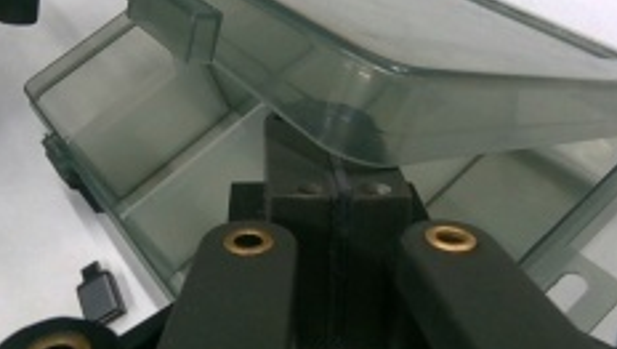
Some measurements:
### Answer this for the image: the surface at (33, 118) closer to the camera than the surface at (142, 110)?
Nope

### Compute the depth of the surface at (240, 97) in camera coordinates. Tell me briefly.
Close to 0.247 metres.

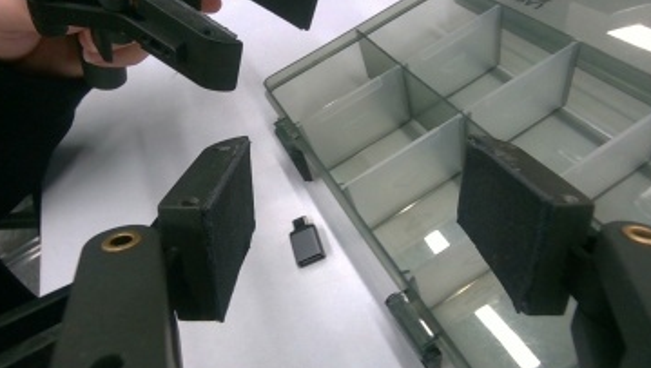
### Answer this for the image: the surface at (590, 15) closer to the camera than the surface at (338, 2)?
Yep

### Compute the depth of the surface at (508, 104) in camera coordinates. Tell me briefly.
Close to 0.181 metres.

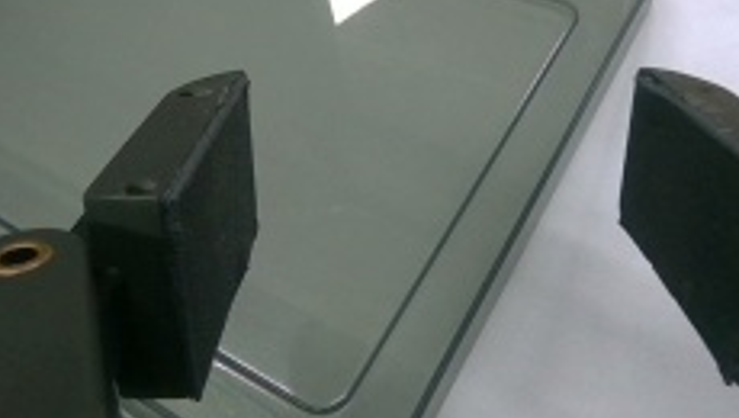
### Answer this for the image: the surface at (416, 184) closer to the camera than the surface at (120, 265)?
Nope

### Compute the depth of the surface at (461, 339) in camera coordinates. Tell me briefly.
Close to 0.134 metres.

